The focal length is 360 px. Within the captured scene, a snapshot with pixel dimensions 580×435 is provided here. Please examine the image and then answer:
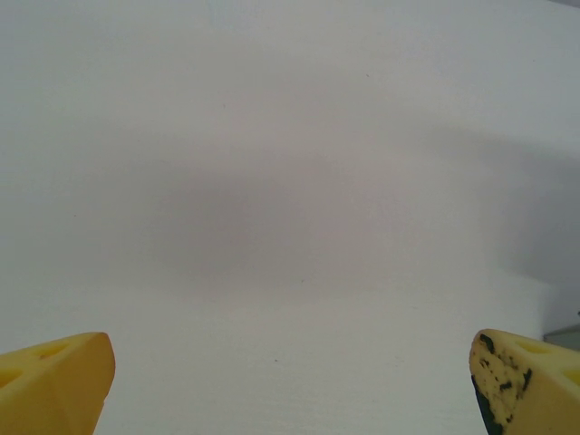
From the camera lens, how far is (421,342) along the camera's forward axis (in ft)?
0.772

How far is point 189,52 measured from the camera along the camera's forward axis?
0.291 m

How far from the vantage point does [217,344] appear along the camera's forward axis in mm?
213

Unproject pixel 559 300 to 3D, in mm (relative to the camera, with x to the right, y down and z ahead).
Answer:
(206, 63, 266)

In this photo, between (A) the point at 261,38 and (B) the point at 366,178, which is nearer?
(B) the point at 366,178

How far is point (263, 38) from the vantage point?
31.1 centimetres

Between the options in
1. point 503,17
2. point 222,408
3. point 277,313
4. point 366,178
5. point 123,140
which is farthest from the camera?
point 503,17

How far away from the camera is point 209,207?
0.244m

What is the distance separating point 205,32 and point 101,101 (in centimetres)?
10.8

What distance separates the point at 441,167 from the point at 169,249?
0.222 meters

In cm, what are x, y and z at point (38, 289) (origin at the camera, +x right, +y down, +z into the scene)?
(-14.6, 4.2, 20.7)

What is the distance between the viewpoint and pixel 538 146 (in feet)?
1.057

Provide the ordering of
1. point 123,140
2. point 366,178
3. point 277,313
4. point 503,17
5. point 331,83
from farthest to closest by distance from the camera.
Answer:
point 503,17
point 331,83
point 366,178
point 123,140
point 277,313

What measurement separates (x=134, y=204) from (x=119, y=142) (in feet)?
0.163

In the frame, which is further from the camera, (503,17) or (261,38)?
(503,17)

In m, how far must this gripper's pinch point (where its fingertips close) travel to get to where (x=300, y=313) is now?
0.138

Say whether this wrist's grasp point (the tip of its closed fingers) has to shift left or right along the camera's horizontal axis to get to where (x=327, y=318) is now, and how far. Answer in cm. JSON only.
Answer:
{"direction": "right", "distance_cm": 2.4}

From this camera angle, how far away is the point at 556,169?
31.5 cm

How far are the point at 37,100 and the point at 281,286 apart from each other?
0.716 ft

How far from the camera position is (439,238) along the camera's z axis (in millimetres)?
267

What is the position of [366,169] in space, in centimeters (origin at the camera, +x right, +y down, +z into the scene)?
(6.2, -3.8, 27.9)

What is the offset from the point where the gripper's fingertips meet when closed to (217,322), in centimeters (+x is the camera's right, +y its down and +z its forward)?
(-4.4, 3.0, 12.5)

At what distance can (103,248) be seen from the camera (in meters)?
0.222

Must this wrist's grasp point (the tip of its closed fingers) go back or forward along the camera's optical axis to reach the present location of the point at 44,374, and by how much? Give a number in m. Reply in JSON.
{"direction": "back", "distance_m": 0.023}

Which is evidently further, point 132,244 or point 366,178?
point 366,178

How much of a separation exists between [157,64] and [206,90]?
45mm

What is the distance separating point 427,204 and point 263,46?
0.630 feet
